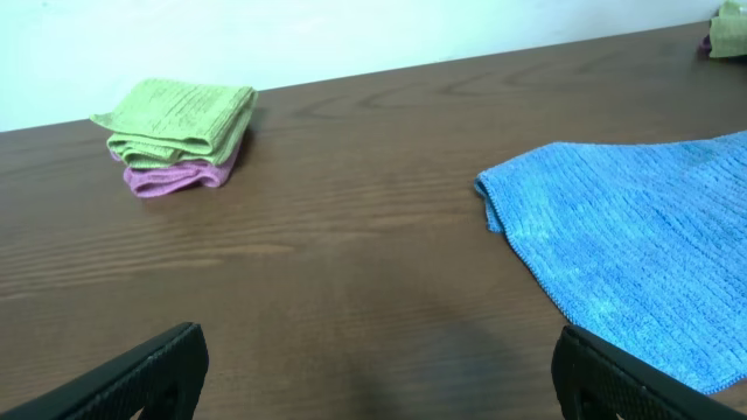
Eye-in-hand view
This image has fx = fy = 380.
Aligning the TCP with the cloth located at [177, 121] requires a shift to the left.
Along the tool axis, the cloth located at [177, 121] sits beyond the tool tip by 321 mm.
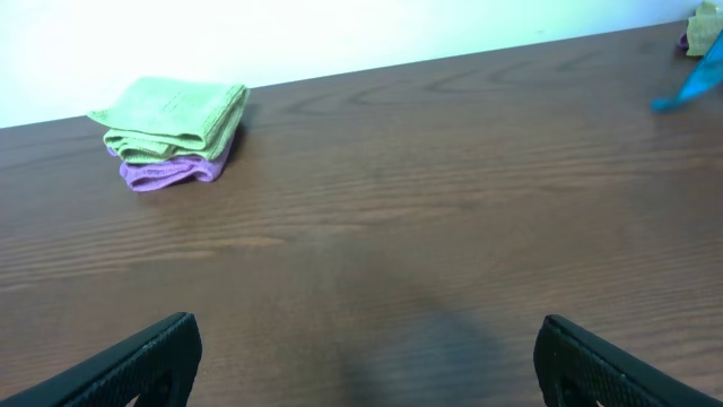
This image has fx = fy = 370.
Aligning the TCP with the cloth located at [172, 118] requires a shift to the left.
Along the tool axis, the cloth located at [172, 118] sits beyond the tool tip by 321 mm.
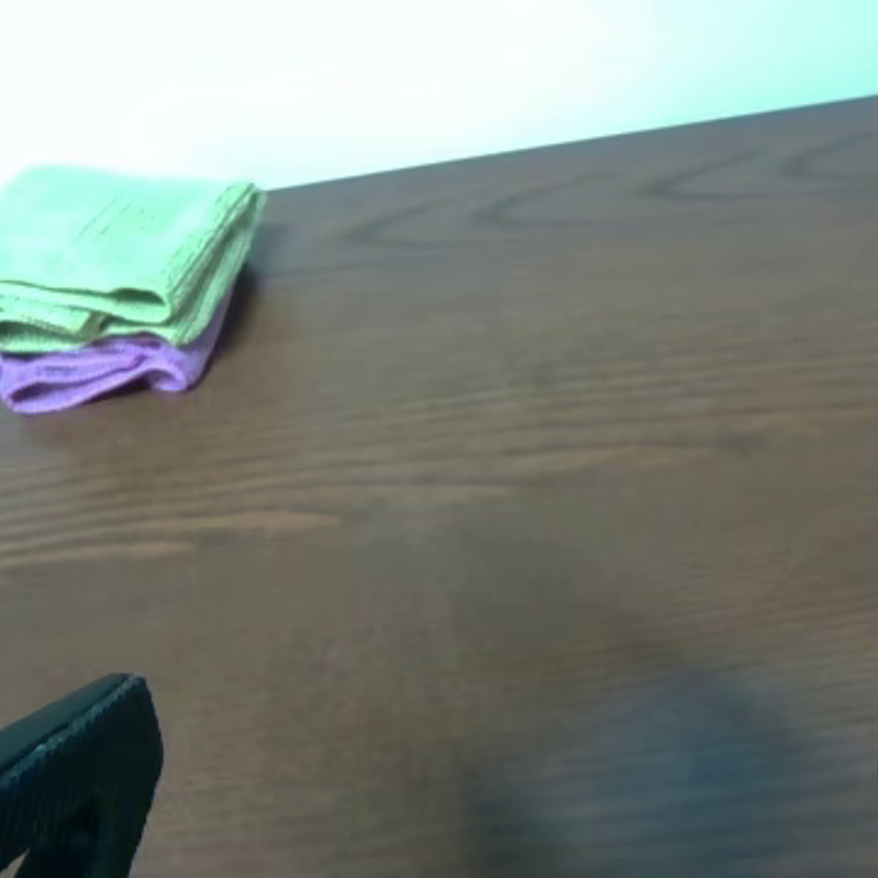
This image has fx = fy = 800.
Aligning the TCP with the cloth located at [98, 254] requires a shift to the left.
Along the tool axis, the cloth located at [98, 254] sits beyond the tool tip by 321 mm.
